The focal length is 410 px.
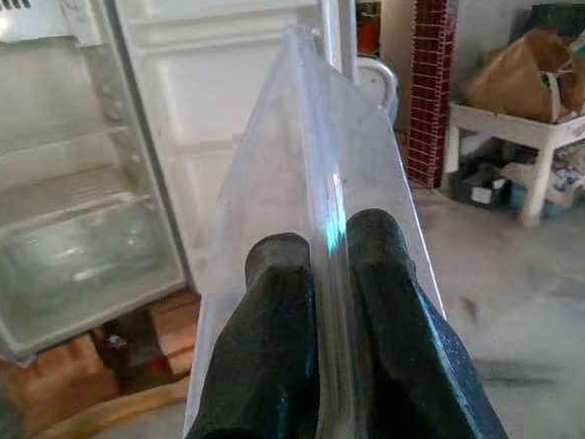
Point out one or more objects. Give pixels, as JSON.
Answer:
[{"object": "clear plastic fridge bin", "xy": [307, 137]}, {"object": "clear drawer", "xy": [66, 260]}]

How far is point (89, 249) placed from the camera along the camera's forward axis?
38.06 inches

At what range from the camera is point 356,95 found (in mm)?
160

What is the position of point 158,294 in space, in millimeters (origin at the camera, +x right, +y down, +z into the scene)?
(-327, 183, 996)

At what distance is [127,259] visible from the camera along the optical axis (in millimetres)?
1021

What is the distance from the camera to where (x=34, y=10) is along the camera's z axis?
0.795 metres

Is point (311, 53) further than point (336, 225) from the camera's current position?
Yes

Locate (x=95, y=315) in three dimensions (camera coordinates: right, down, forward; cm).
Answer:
(-45.4, 22.0, 94.2)

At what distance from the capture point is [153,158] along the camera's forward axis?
0.851 meters

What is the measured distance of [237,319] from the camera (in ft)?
0.233

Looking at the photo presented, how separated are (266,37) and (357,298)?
0.729m

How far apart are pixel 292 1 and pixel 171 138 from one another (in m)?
0.340

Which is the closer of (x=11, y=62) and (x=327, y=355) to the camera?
(x=327, y=355)

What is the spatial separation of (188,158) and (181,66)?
0.559ft

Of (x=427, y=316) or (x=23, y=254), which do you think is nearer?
(x=427, y=316)

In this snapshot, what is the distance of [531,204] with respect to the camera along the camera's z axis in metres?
1.427

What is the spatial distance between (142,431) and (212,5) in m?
0.896

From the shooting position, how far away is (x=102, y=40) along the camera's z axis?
0.845 m
